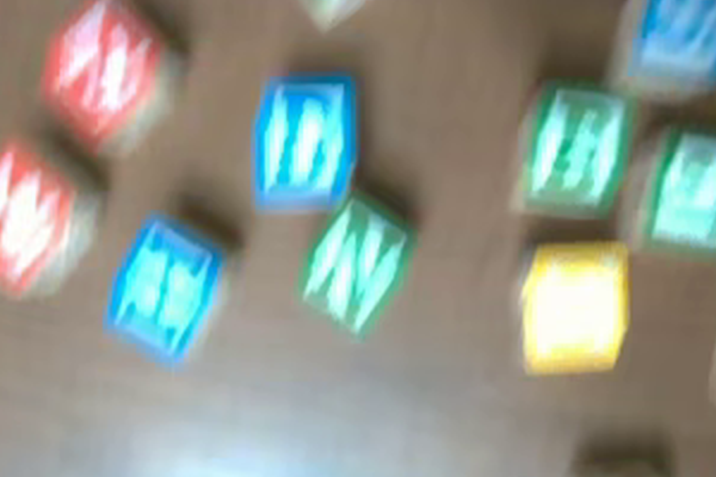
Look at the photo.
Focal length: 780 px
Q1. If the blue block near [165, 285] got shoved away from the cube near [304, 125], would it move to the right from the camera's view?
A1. no

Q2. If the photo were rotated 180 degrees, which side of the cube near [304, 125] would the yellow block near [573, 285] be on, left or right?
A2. left

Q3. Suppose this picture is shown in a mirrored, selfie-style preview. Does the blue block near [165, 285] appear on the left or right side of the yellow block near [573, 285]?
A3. right

